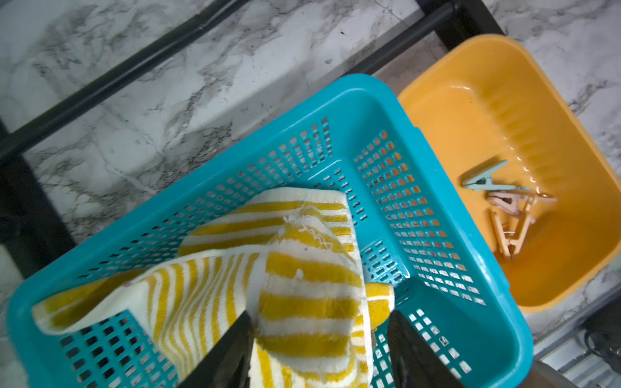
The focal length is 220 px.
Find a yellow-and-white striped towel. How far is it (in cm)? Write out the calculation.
Position in the image: (242, 247)
Opposite edges: (66, 291), (390, 286)
Size in the image = √((390 − 66)² + (291 − 286)²) = 324 px
Real size ≈ 26.8 cm
Distance from the camera = focal length × real size / size in the image = 220 × 26.8 / 324 = 18.2 cm
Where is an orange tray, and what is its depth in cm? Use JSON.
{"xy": [488, 109], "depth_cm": 26.2}
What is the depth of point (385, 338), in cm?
7.4
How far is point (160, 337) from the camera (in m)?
0.17
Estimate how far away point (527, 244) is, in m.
0.26
